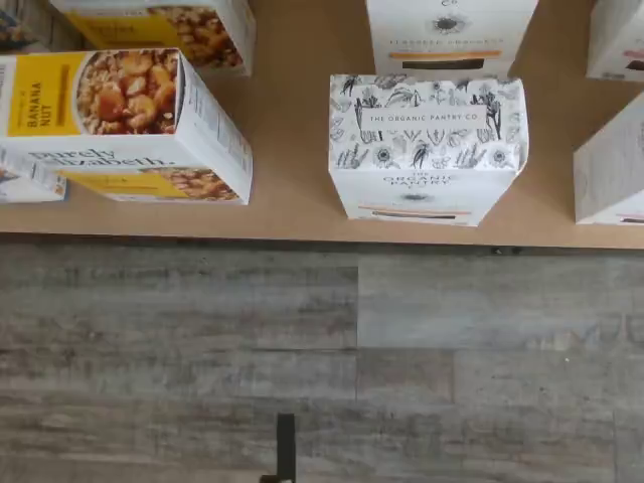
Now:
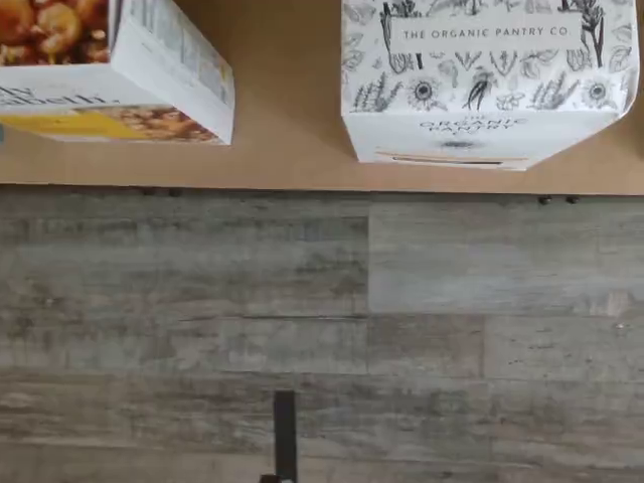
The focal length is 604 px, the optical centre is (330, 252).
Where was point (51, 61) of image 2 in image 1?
[135, 132]
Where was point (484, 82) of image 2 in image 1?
[423, 149]
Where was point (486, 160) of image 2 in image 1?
[442, 214]
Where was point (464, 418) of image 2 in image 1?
[438, 438]
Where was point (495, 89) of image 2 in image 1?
[431, 154]
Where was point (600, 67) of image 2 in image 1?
[499, 140]
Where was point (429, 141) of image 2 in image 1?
[393, 194]
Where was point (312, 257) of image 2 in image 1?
[311, 299]
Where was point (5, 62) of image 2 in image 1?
[103, 132]
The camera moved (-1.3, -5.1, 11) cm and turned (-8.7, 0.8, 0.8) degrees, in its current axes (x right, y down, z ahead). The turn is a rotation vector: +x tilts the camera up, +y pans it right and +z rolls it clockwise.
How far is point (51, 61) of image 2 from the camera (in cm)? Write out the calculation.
Same point in image 1: (135, 132)
Lens distortion: small
With the camera's turn undone = (135, 132) rotated by (8.7, -0.8, -0.8) degrees = (115, 35)
Shift in x = 115 − 51 = 64 px
Pixels from centre = 115 − 330 = -215 px
Depth = (focal length × move right − pixels from centre × move ahead) / shift = (604 × (-1.3) − (-215) × 11) / 64 = (-785.2 − (-2365)) / 64 = 1579.8 / 64 = 24.7 cm
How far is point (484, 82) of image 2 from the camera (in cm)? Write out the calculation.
Same point in image 1: (423, 149)
Lens distortion: small
With the camera's turn undone = (423, 149) rotated by (8.7, -0.8, -0.8) degrees = (416, 50)
Shift in x = 416 − 484 = -68 px
Pixels from centre = 416 − 330 = 86 px
Depth = (focal length × move right − pixels from centre × move ahead) / shift = (604 × (-1.3) − 86 × 11) / (-68) = (-785.2 − 946) / (-68) = -1731.2 / (-68) = 25.5 cm
